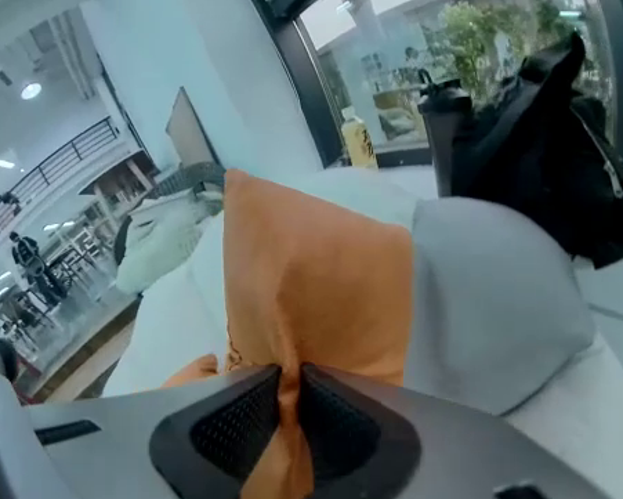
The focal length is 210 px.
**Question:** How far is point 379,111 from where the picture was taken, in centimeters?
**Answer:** Roughly 65.9 cm.

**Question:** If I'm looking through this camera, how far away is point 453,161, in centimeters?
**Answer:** Roughly 28.1 cm.

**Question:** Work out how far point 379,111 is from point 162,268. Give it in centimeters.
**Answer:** Roughly 85.3 cm.

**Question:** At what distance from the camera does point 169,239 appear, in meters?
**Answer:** Roughly 0.462 m.

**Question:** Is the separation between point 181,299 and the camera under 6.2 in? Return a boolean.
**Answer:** False

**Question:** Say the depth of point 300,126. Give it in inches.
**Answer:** Roughly 27.2 in.

